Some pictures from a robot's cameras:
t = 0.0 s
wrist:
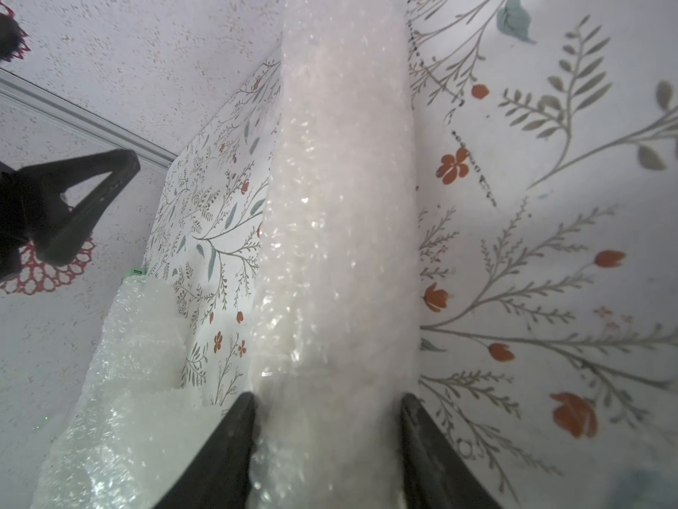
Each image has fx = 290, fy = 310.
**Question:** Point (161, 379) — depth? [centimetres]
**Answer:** about 26.7 cm

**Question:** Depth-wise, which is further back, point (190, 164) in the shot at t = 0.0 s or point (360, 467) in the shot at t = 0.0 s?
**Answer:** point (190, 164) in the shot at t = 0.0 s

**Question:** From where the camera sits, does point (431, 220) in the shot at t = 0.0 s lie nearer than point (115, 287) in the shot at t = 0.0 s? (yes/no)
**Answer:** yes

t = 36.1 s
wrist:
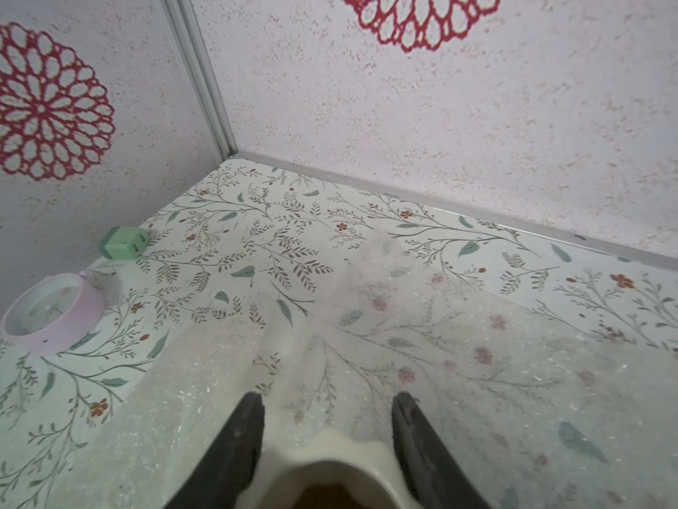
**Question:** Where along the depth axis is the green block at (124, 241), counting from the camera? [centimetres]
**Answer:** about 37.6 cm

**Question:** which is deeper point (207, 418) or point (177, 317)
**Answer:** point (177, 317)

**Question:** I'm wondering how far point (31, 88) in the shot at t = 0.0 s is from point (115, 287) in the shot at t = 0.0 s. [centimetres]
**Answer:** about 36.7 cm

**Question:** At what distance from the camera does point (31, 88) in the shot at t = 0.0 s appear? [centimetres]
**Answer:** about 48.7 cm

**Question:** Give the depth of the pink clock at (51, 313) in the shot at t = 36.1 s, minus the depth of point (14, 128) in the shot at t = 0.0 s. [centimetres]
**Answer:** -17.8 cm

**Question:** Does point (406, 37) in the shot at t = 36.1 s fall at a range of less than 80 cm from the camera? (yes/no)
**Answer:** yes

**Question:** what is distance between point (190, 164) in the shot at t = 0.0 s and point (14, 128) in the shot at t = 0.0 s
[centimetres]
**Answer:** about 33.3 cm

